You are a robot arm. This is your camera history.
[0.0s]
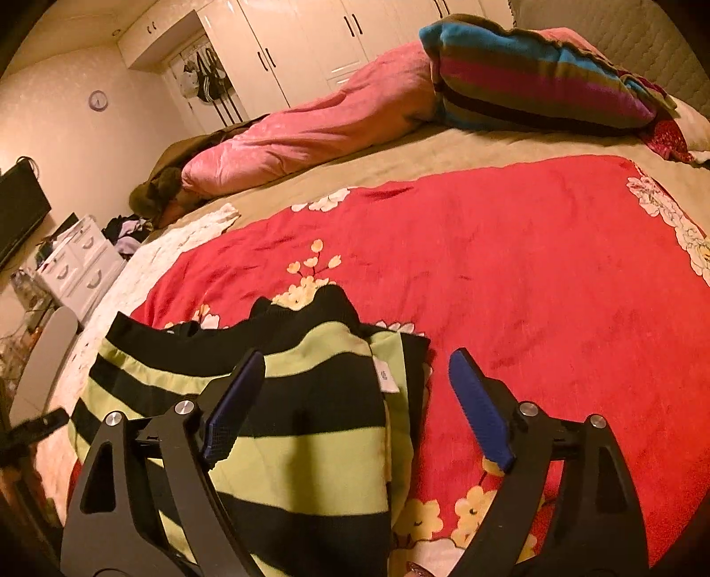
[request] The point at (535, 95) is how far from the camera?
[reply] Roughly 0.33 m from the viewpoint.
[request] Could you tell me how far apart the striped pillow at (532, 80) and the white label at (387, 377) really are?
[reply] Best guess: 0.55 m.
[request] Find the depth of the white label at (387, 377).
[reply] Estimated at 0.15 m.
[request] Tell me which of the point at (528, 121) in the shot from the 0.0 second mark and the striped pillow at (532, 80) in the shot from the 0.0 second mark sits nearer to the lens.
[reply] The striped pillow at (532, 80) in the shot from the 0.0 second mark, I think.
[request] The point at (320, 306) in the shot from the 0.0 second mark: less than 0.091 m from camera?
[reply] No.
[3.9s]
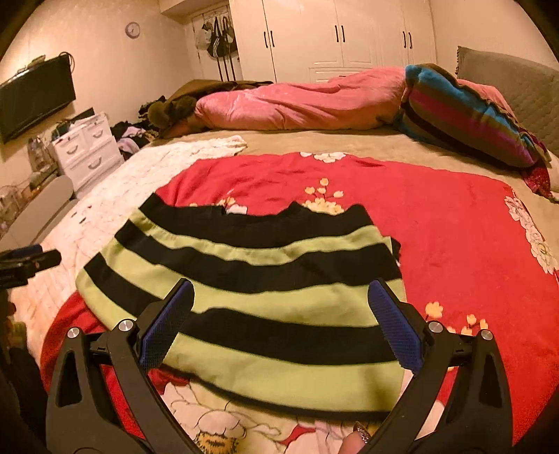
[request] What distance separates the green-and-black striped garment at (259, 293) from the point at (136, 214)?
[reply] My estimate is 0.24 m.
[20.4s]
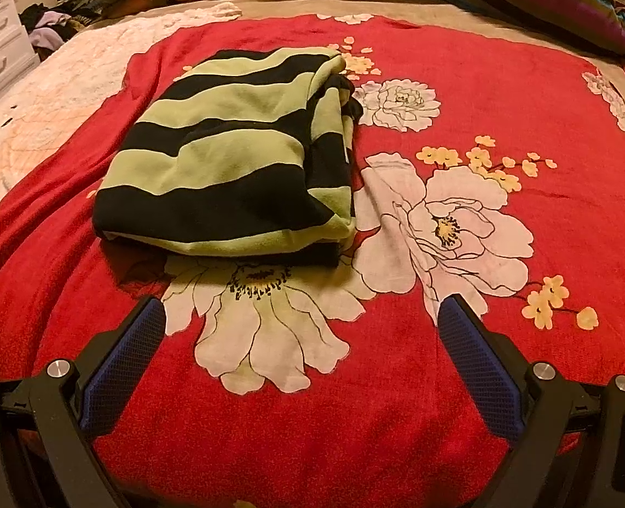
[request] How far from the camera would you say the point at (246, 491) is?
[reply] 0.15 m or so.
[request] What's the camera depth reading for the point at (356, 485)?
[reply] Roughly 0.15 m.
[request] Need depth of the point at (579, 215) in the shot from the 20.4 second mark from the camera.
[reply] 0.23 m.
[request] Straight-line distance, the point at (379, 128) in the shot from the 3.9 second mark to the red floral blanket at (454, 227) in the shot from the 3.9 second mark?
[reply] roughly 0.56 m
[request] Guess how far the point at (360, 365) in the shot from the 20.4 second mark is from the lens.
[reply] 0.19 m from the camera.
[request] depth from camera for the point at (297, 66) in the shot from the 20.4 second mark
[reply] I'd estimate 0.26 m.
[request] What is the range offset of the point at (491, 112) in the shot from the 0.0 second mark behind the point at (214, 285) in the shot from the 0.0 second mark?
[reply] About 0.07 m.
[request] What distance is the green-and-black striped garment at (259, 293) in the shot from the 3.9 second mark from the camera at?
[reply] Somewhere near 0.21 m.
